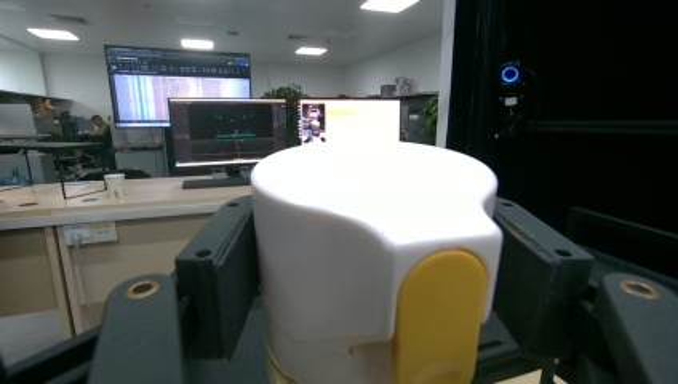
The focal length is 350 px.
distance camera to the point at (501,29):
119 centimetres
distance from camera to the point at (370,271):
6 centimetres
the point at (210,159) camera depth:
173 centimetres
